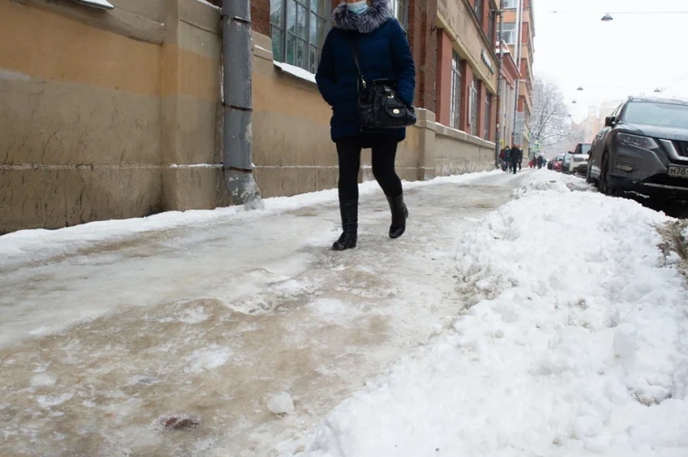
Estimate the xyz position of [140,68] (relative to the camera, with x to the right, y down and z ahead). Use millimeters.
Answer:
(-1723, -1352, 4731)

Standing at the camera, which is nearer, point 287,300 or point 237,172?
point 287,300

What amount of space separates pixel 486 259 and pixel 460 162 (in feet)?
53.3

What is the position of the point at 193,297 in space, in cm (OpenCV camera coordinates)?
(-71, 32, 269)

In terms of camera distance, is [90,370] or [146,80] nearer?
[90,370]

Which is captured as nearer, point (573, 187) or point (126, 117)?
point (126, 117)

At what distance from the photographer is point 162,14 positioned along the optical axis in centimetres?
491

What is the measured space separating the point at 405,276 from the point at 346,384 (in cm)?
140

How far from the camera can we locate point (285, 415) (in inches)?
67.5

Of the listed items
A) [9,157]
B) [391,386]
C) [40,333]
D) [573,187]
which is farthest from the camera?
[573,187]

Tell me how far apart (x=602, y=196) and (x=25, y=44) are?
18.1ft

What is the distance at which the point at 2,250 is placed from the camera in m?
3.37

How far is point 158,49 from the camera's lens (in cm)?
491

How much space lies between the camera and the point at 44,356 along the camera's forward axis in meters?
1.99

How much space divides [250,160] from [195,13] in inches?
57.6

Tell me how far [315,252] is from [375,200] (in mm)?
4015

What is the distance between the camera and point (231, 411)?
1716 millimetres

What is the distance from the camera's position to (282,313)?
8.32 feet

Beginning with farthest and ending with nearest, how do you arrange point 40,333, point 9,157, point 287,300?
point 9,157, point 287,300, point 40,333

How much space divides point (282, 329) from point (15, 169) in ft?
8.01

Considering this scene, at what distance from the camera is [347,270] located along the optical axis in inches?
129

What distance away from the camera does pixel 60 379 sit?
1845 millimetres

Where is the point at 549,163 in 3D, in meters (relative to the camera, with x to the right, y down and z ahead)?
(21.44, -6.80, 59.35)
